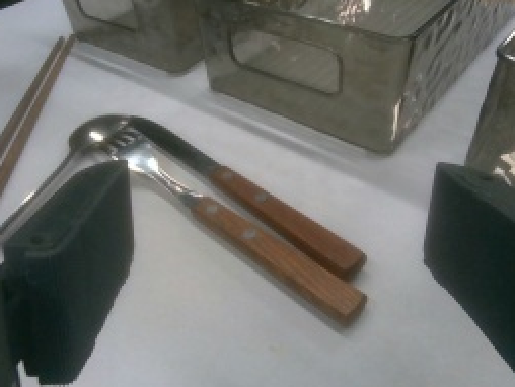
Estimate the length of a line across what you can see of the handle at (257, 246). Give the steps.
Actual span ≈ 9.8 cm
Edge pixels: (194, 205), (359, 313)
Apparent span = √((359 - 194)² + (313 - 205)²) = 197 px
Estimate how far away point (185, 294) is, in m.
0.205
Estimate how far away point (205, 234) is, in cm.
23.1
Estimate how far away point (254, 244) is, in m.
0.211
